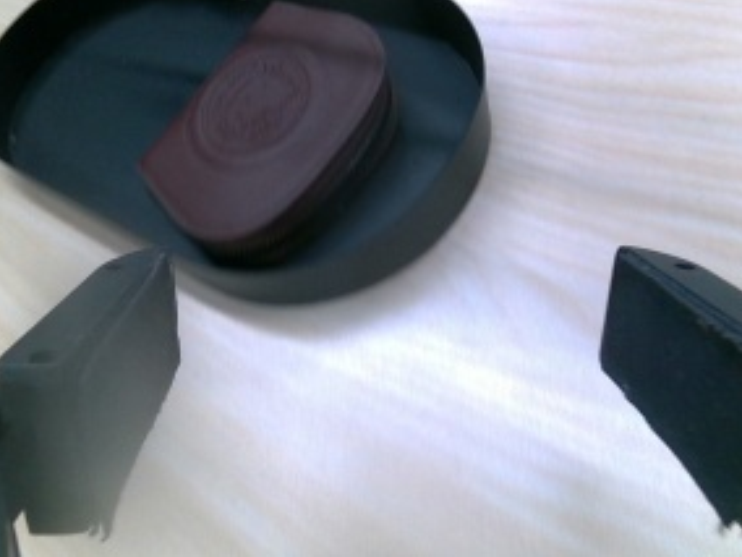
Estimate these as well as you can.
required jaw opening for the brown leather pouch (cm):
10.6
the brown leather pouch depth estimate (cm):
21.5
